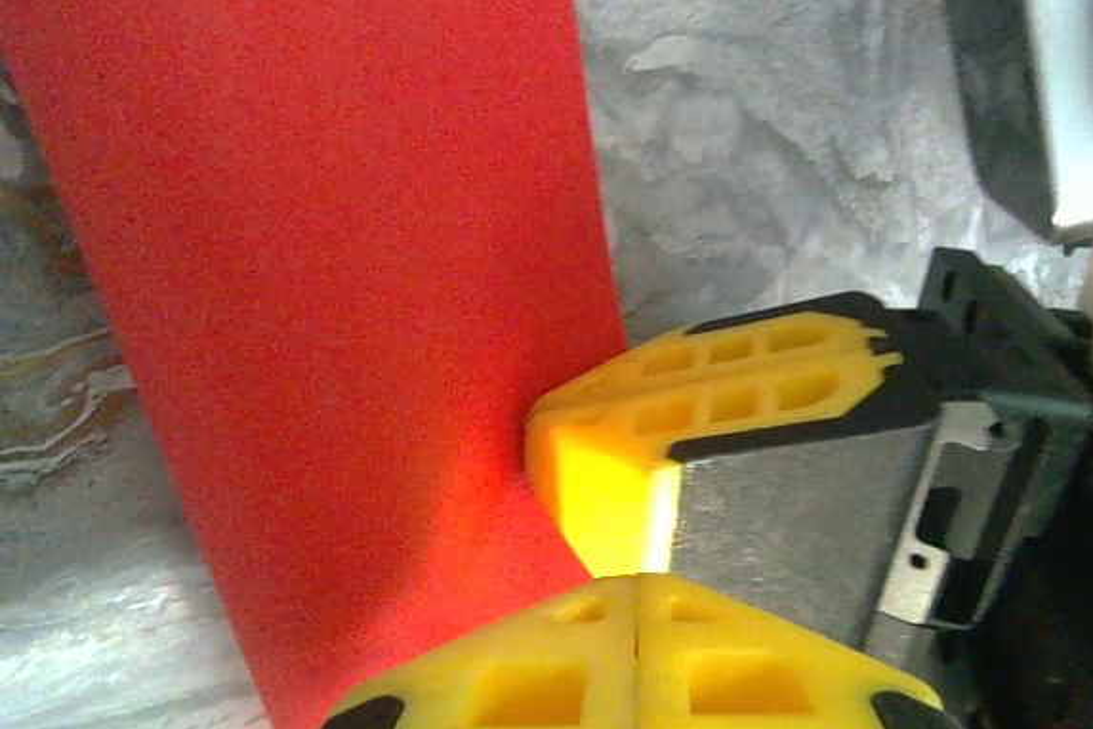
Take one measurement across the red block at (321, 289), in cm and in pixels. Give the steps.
Actual size ≈ 8.3 cm
Opposite edges: (113, 321), (604, 248)
Apparent size = √((604 - 113)² + (321 - 248)²) = 496 px
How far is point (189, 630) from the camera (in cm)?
10.5
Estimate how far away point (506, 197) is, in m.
0.129
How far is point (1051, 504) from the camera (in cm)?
10.8
